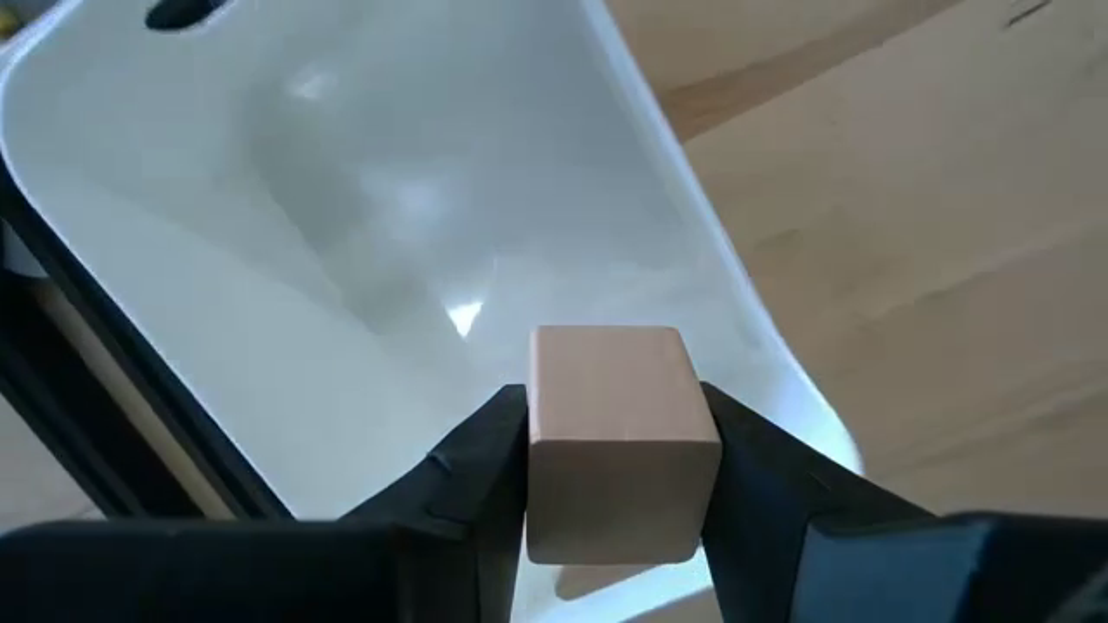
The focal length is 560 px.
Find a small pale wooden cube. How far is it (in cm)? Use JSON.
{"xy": [625, 438], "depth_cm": 8.2}
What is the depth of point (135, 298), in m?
0.143
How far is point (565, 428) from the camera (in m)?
0.084
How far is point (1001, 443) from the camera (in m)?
0.213
